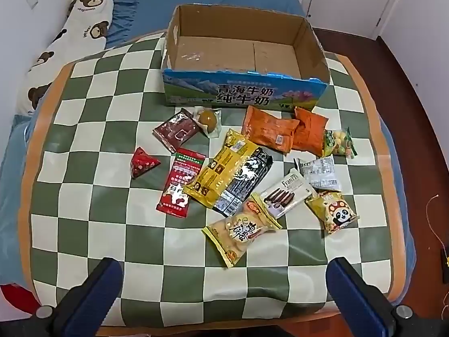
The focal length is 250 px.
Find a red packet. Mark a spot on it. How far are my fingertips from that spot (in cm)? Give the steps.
Where the fingertips would meet: pixel (223, 244), depth: about 13.1 cm
Red packet: pixel (173, 202), depth: about 32.9 cm
Forward = object depth - fingertip depth = 32.9 - 13.1 = 19.8 cm
Right of the fingertips: about -6.8 cm
Down from the fingertips: about -0.4 cm
Total distance = sqrt(forward^2 + right^2 + down^2) = sqrt(19.8^2 + (-6.8)^2 + (-0.4)^2) = 20.9 cm
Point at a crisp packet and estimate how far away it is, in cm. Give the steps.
Location: (232, 236)
Edge pixels: (217, 248), (266, 211)
Size in the image = sqrt((266 - 217)^2 + (248 - 211)^2) = 61 px
True size: about 7.9 cm
Depth = focal length * true size / size in the image = 250 * 7.9 / 61 = 32.4 cm
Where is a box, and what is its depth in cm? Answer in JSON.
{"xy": [225, 55], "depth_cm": 42.2}
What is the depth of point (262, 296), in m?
0.284
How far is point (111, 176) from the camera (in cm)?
34.1
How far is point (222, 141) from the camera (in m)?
0.366
